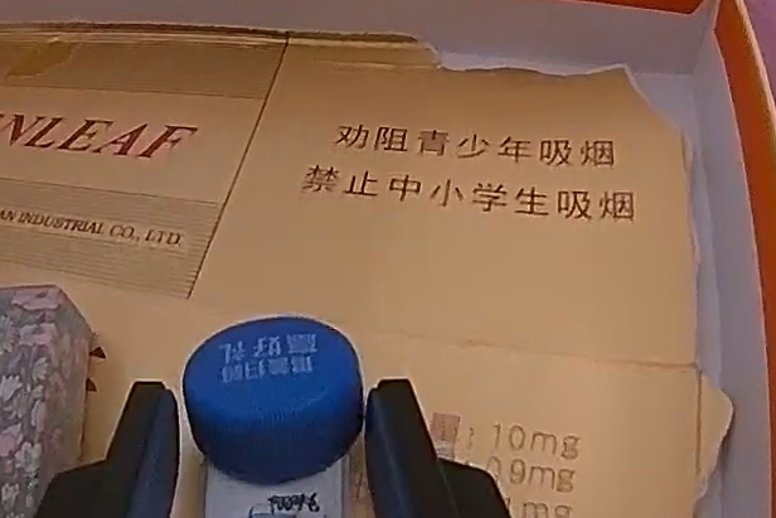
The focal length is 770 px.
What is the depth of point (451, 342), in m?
0.144
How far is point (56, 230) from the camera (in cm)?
17.4
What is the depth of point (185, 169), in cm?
18.2
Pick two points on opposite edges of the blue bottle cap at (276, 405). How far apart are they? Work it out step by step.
True size ≈ 2.8 cm
Edge pixels: (258, 319), (293, 479)
Size in the image = √((293 - 258)² + (479 - 319)²) = 164 px
